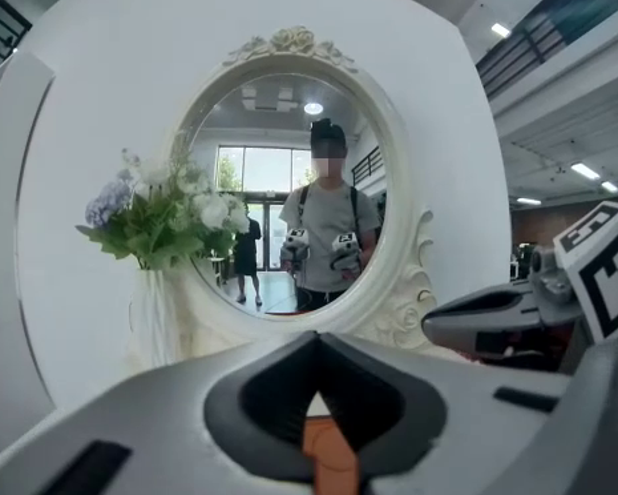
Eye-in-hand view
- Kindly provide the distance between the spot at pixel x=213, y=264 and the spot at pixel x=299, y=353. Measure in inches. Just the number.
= 15.1
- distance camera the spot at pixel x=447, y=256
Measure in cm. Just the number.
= 42.0
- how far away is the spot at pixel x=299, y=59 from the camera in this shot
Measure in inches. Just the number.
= 13.7
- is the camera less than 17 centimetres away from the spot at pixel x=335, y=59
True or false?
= False
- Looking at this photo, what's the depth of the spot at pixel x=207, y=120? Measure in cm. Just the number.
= 38.5
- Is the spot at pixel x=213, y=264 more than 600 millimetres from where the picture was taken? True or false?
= False
